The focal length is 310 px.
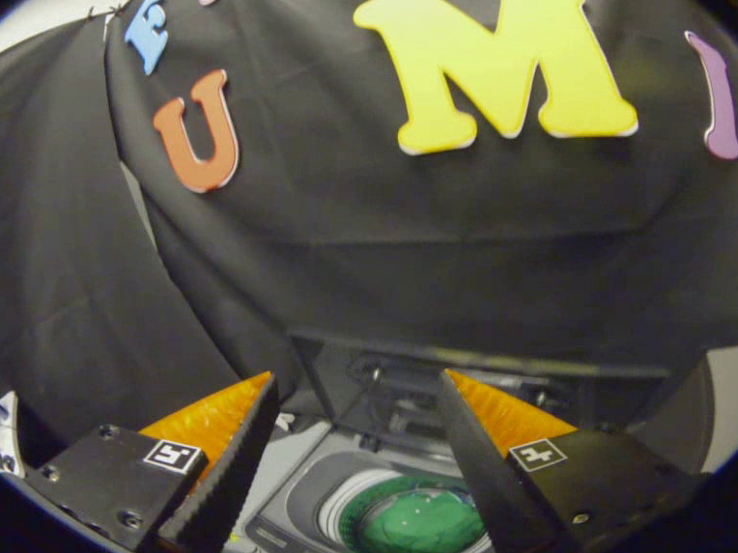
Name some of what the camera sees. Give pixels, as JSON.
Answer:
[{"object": "washing machine", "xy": [314, 509]}]

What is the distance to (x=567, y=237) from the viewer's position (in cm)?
43.5

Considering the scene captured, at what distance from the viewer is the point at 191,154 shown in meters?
0.62

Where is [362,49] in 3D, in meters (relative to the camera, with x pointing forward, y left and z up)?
(0.354, 0.007, 0.399)

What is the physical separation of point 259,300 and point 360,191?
1.627ft

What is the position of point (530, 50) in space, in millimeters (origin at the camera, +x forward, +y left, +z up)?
(264, -228, 349)

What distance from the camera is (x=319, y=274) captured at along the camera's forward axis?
0.69 m

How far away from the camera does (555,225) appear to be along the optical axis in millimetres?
431

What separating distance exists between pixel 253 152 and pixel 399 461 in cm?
67.1

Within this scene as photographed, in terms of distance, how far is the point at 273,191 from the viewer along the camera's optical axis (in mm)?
597

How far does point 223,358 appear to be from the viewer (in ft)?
3.28

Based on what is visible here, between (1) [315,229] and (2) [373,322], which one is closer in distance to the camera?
(1) [315,229]

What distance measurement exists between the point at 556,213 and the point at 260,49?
0.63m

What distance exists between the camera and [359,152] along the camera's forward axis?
0.48 m

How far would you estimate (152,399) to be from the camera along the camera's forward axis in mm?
826

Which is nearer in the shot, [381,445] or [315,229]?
[381,445]

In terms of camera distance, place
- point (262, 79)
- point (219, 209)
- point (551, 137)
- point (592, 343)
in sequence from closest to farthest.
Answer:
point (551, 137) < point (262, 79) < point (592, 343) < point (219, 209)

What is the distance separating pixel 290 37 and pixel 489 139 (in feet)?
1.32
